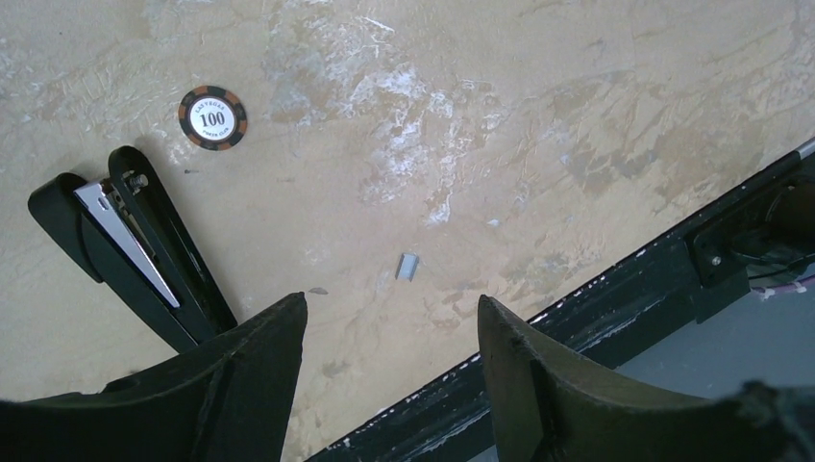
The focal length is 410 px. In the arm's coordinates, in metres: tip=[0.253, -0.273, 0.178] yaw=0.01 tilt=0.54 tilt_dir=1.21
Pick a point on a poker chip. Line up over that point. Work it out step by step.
Poker chip: pixel (212, 117)
Going straight down, the gripper lands at: (351, 192)
Error right in the picture ≈ -0.086 m
Error up in the picture ≈ 0.054 m
Picture right, in the arm's axes = (cos(yaw), sin(yaw)) = (cos(0.01), sin(0.01)) = (1.000, 0.010)
Picture up, in the arm's axes = (-sin(yaw), cos(yaw)) = (-0.010, 1.000)
Move = error right · picture right + error up · picture up = -0.086 · (1.000, 0.010) + 0.054 · (-0.010, 1.000) = (-0.087, 0.053) m
Target = tip + move = (0.253, -0.273) + (-0.087, 0.053) = (0.166, -0.220) m
Distance to move = √((-0.087)² + 0.053²) = 0.102 m
Lined up to begin with (within 0.02 m)? 0.102 ≥ 0.02, so no
